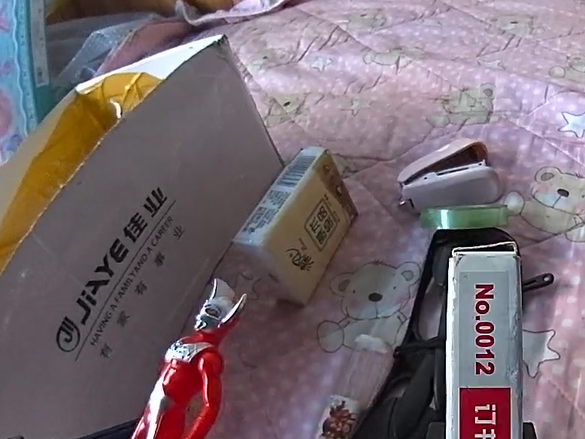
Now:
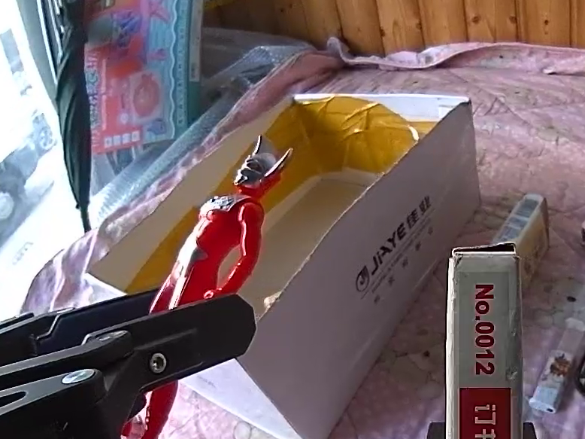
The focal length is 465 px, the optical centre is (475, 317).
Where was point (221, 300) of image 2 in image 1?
moved
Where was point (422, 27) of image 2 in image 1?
out of view
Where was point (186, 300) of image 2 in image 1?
moved
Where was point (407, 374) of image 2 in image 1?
out of view
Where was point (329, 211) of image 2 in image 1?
hidden
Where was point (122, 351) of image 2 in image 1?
on the gripper
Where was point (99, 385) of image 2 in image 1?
on the gripper
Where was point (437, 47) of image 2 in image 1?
out of view
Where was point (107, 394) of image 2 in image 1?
on the gripper
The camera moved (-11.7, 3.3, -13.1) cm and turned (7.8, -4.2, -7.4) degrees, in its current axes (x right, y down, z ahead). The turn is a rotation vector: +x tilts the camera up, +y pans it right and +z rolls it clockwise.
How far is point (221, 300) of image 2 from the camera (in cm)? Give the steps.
In image 1: it moved, so can't triangulate
Depth ≈ 11.7 cm
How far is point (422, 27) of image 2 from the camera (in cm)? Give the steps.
In image 1: out of view, so can't triangulate
Depth ≈ 72.1 cm
